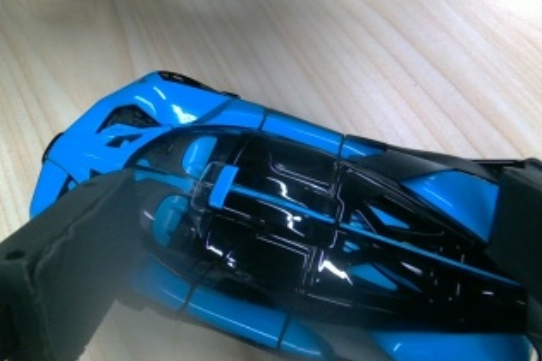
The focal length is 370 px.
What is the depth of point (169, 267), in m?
0.09
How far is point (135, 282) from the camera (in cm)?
8.5
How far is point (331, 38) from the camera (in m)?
0.16
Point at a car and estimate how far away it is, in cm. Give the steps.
Location: (315, 227)
Edge pixels: (42, 168), (517, 282)
Size in the image = sqrt((517 - 42)^2 + (282 - 168)^2) = 488 px
True size: about 11.8 cm
Distance = focal length * true size / size in the image = 370 * 11.8 / 488 = 8.9 cm
